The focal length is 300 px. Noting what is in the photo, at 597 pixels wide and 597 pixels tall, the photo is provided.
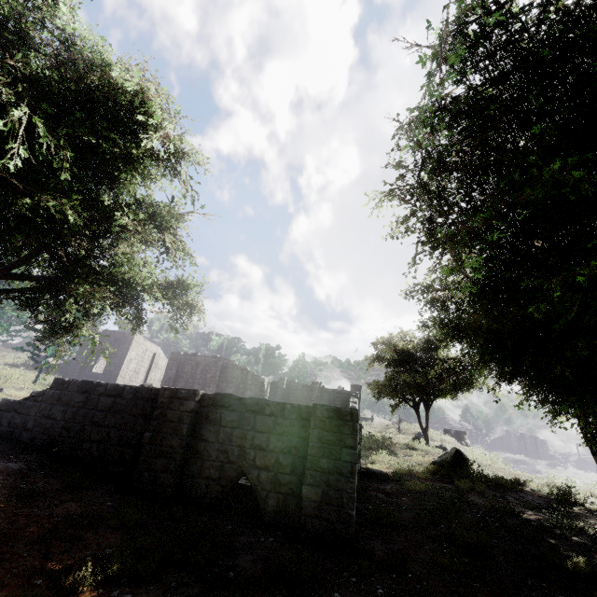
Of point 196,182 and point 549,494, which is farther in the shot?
point 549,494

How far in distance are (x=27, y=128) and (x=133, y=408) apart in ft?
26.6

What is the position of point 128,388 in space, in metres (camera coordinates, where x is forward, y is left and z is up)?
(10.28, 5.86, -3.10)

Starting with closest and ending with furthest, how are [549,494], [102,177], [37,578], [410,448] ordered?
[37,578]
[102,177]
[549,494]
[410,448]

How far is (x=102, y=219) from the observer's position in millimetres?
7391

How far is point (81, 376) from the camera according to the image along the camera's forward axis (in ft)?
106

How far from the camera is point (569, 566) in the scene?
5.89 meters

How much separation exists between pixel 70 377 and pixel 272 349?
47.7 meters

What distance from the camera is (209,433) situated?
9109 millimetres

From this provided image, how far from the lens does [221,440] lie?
8945mm

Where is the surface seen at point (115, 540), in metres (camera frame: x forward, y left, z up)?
(5.91, 3.63, -4.79)

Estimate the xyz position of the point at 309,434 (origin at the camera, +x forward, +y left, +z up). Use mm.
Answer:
(8258, -297, -3755)

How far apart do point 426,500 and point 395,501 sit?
1.02m

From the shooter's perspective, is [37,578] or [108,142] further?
[108,142]

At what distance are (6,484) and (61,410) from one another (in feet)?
10.9

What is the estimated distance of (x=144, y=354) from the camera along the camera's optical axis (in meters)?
36.2

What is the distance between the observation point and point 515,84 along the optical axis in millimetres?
3062

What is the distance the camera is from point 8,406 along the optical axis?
1077 cm

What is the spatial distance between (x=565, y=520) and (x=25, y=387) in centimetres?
2793

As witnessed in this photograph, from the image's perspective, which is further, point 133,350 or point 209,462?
point 133,350

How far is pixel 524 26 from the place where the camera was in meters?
2.86

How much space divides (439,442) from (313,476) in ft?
81.7

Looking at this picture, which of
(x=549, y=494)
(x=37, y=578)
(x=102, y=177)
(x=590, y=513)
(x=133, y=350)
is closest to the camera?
(x=37, y=578)
